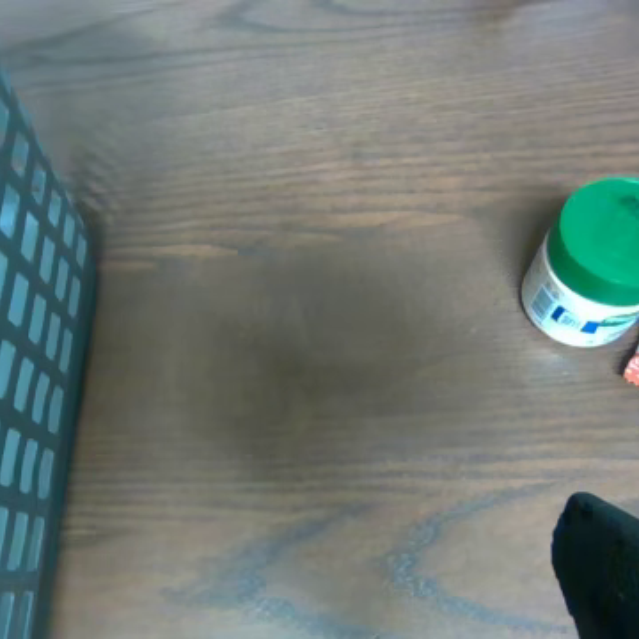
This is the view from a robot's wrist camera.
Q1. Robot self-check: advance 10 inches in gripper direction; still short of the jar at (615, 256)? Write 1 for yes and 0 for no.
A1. 0

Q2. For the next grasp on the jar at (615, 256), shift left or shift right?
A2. Right, as far as I can tell.

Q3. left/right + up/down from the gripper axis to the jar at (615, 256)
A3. It's 6.8 inches right and 1.0 inches down.

